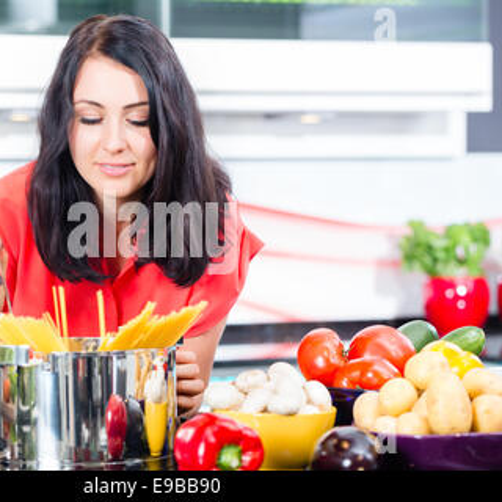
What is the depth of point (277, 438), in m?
1.653
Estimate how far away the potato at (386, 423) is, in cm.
165.3
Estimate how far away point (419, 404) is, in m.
1.657
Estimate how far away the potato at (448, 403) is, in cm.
162.3
